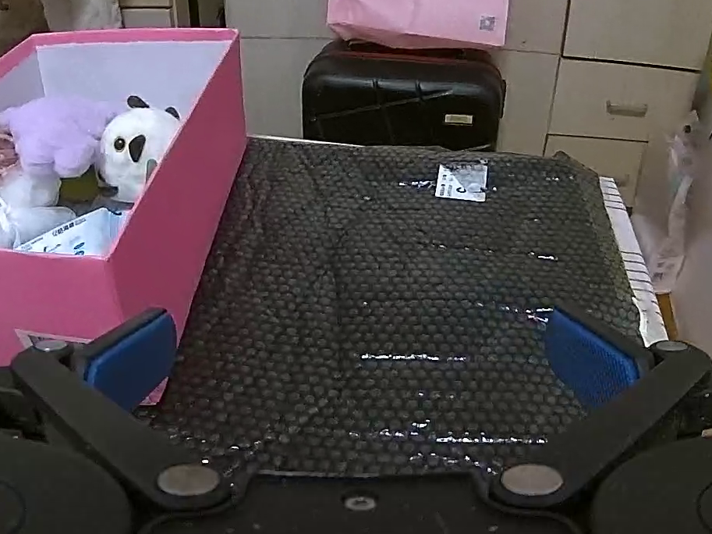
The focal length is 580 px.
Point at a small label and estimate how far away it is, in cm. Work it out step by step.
Position in the image: (463, 181)
Endpoints: (436, 179), (486, 182)
Apparent span = sqrt((486 - 436)^2 + (182 - 179)^2) = 50 px
Physical span ≈ 4.1 cm
Depth = focal length * physical span / apparent span = 580 * 4.1 / 50 = 47.6 cm
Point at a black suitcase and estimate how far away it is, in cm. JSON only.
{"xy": [403, 101], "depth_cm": 98.6}
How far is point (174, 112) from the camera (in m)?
0.486
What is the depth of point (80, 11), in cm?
118.7
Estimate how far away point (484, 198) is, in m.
0.453
